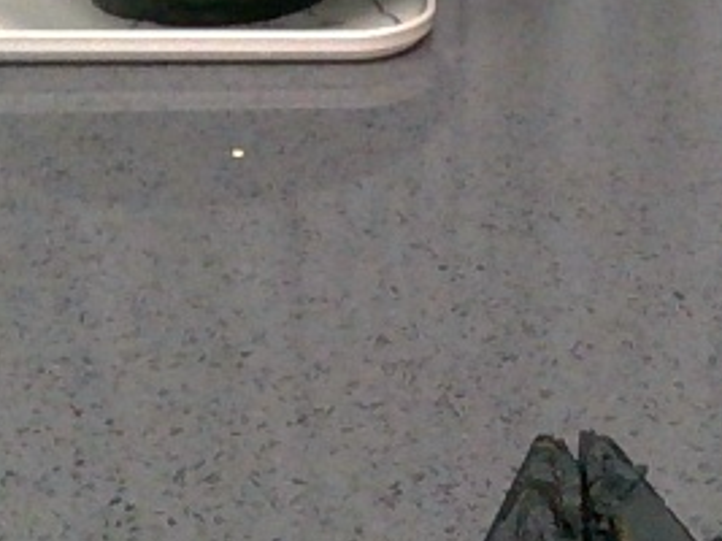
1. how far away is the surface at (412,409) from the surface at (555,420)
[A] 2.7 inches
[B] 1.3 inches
B
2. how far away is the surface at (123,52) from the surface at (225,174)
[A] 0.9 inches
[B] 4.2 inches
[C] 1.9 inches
B
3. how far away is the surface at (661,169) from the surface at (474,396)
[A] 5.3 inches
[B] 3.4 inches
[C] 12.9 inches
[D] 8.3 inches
A
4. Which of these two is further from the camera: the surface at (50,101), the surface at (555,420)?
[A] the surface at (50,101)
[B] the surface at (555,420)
A
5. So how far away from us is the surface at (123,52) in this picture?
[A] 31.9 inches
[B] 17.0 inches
B
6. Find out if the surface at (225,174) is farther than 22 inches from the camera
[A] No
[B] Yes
A
